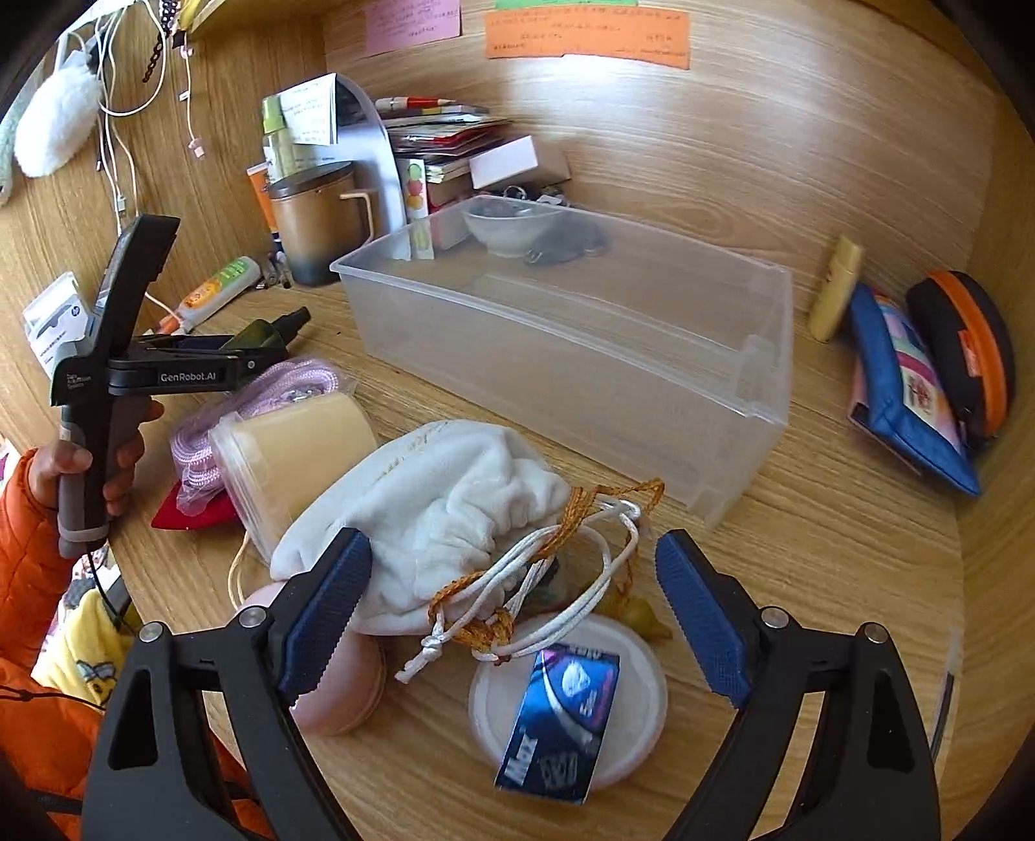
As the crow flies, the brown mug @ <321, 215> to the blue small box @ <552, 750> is 40.6 centimetres.
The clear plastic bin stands 7.5 centimetres high.
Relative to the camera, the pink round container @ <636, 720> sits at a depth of 9.8 centimetres.
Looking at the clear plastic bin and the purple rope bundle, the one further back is the clear plastic bin.
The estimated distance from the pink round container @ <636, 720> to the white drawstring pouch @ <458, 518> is 8.7 centimetres.
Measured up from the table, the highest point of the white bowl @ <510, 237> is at 6.8 centimetres.
